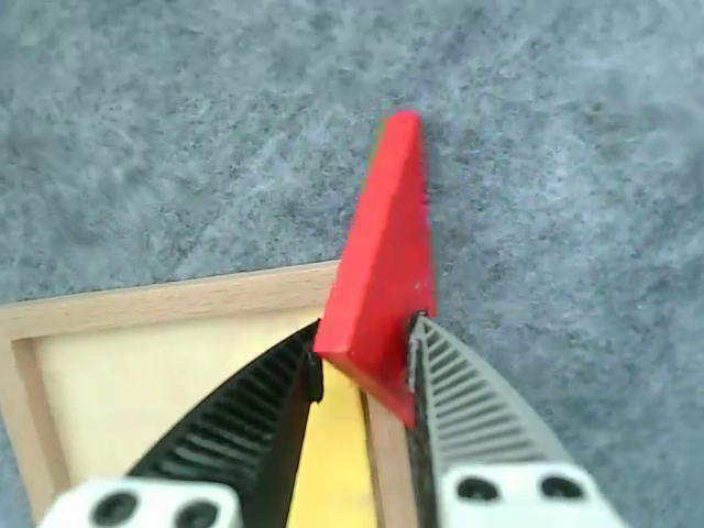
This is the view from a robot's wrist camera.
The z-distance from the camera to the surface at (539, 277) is 13.7 centimeters.
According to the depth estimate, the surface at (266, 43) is 13.3 centimeters from the camera.
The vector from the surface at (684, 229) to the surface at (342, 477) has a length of 11.8 centimeters.
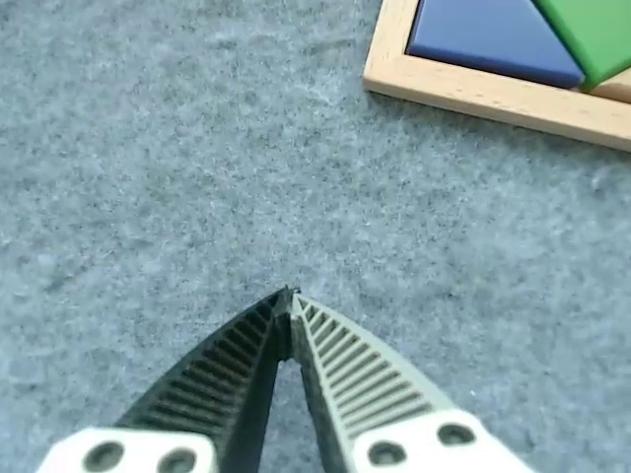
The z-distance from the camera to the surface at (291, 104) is 13.8 centimeters.
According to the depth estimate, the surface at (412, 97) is 12.8 centimeters from the camera.
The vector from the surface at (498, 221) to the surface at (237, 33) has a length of 9.8 centimeters.
